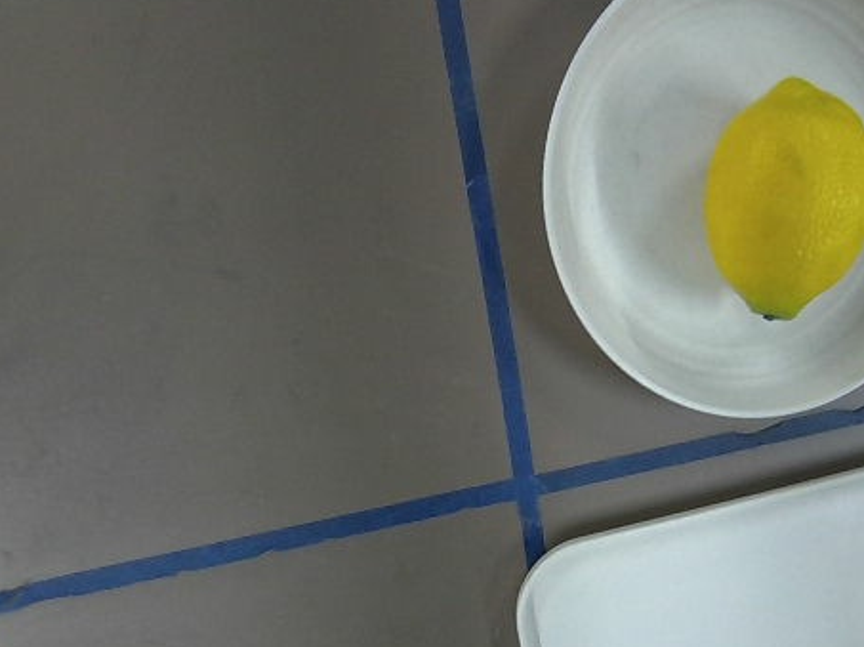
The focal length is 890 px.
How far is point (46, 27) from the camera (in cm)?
33.3
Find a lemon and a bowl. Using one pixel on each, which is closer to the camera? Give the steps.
Lemon: pixel (790, 191), depth ~ 33.3 cm
Bowl: pixel (740, 12), depth ~ 37.8 cm
Compare the depths: 33.3 < 37.8
Closer to the camera: lemon
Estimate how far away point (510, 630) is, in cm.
40.8
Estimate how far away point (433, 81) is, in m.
0.36
